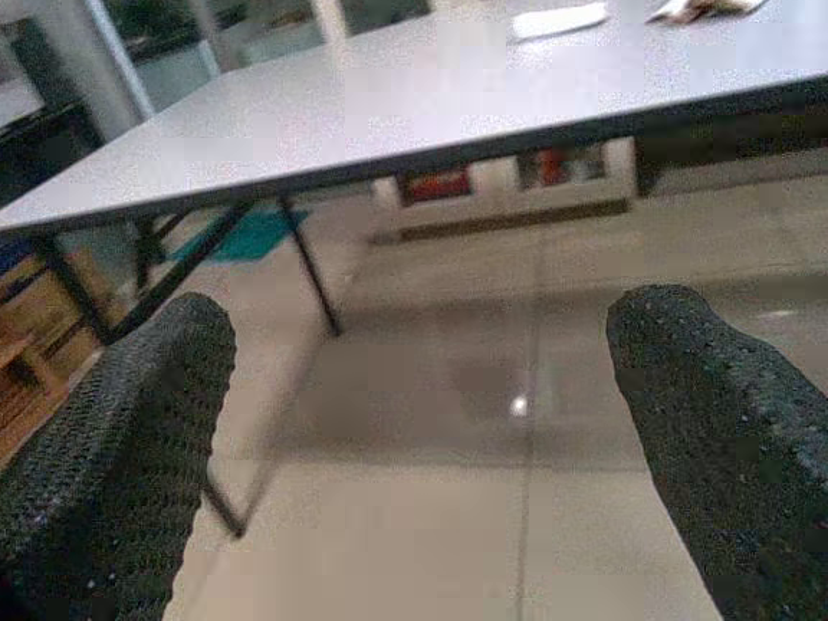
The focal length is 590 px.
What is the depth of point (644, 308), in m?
0.089
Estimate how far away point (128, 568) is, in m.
0.065
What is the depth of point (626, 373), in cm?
9.7
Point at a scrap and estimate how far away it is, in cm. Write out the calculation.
Pixel: (558, 22)
Opposite edges: (512, 29), (606, 11)
Apparent size = sqrt((606 - 512)^2 + (29 - 11)^2) = 96 px
Physical size ≈ 10.4 cm
Distance from the camera = focal length * physical size / apparent size = 590 * 10.4 / 96 = 63.9 cm
